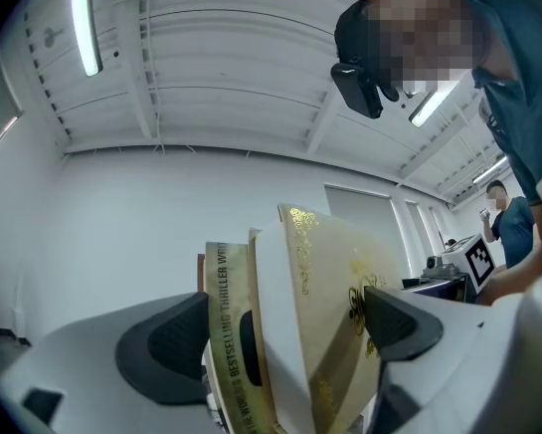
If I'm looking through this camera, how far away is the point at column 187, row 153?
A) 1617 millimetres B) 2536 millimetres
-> A
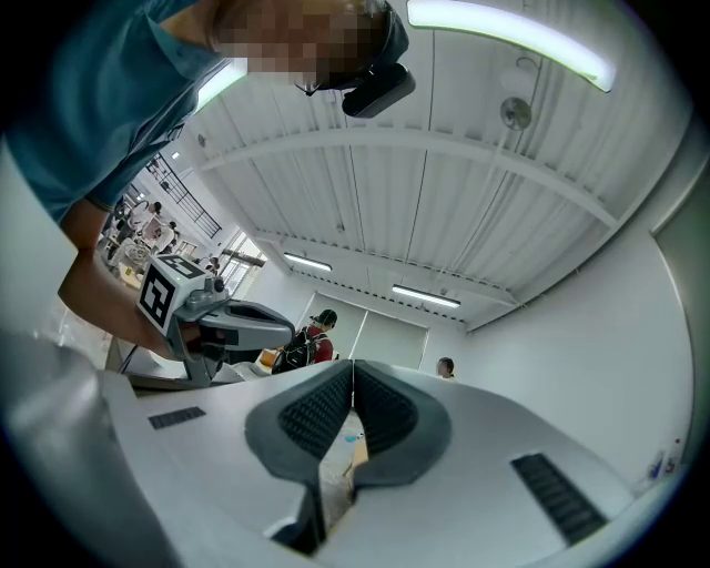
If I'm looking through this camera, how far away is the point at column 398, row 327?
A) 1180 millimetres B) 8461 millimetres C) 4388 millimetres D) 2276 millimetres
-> C
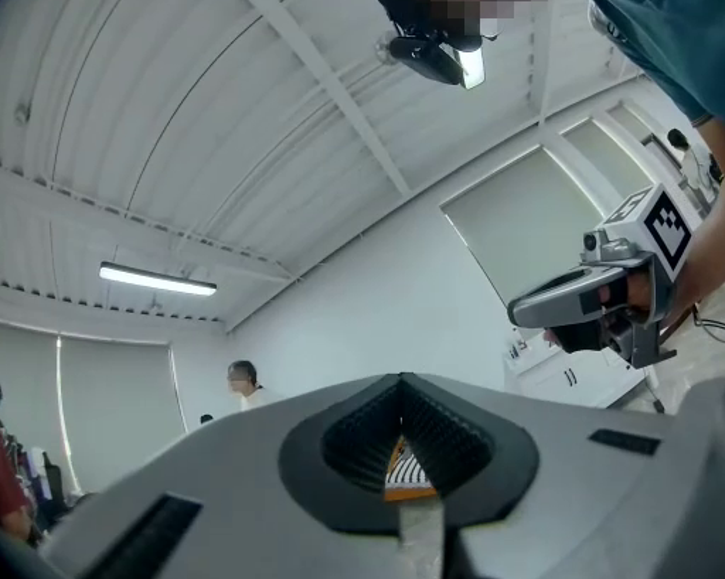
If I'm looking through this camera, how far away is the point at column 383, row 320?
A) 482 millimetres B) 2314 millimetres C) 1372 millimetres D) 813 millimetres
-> B
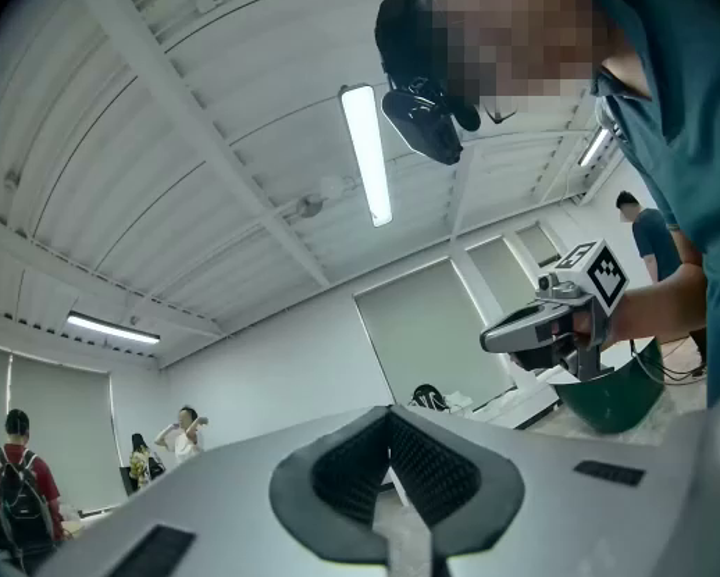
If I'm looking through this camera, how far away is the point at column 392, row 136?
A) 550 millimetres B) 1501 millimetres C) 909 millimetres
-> B
